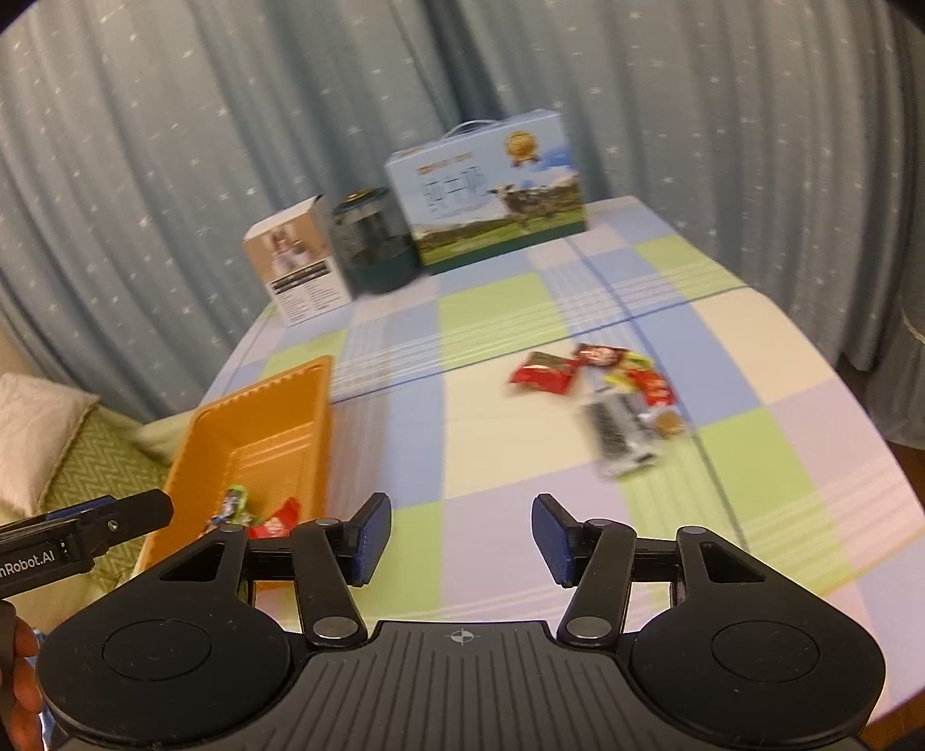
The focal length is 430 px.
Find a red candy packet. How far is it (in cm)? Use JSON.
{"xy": [544, 371], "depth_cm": 40.4}
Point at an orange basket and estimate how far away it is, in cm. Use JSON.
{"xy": [265, 439], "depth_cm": 50.9}
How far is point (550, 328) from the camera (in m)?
0.49
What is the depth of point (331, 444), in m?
0.47
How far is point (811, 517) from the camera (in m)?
0.23
